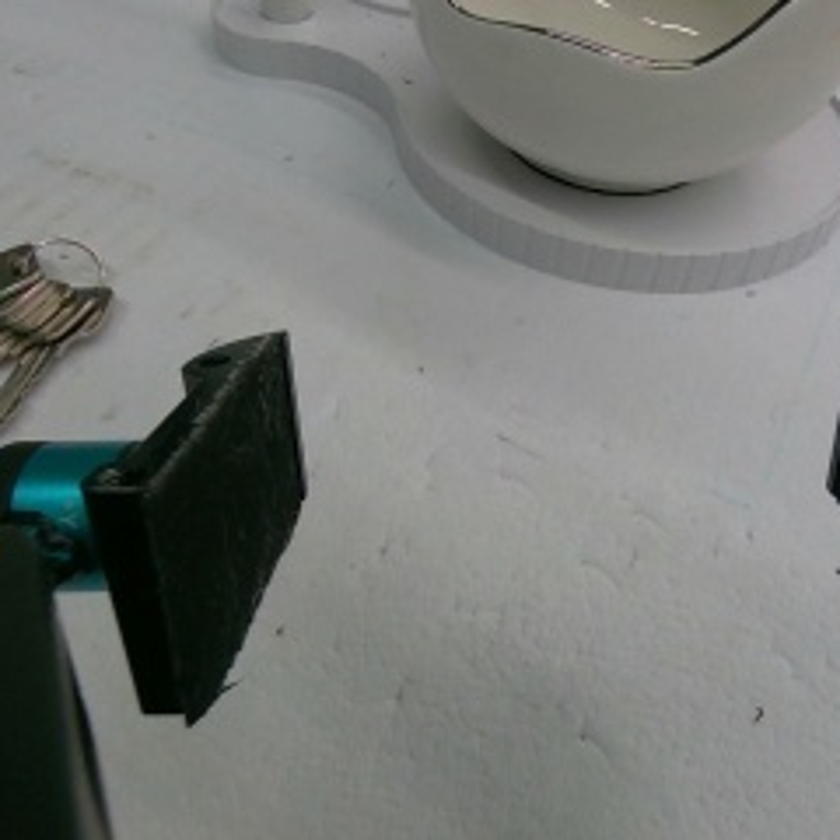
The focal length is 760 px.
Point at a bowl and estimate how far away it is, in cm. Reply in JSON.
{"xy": [635, 92], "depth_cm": 18.7}
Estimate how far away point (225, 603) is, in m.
0.083
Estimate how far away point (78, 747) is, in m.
0.050
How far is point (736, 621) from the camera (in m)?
0.170
